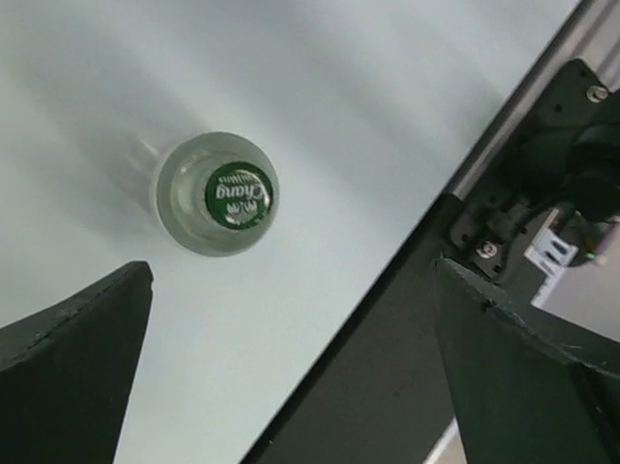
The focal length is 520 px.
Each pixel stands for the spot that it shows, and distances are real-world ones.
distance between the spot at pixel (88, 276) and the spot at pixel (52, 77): 0.131 meters
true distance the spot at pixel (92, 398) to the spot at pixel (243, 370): 0.278 meters
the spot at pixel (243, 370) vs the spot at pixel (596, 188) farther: the spot at pixel (243, 370)
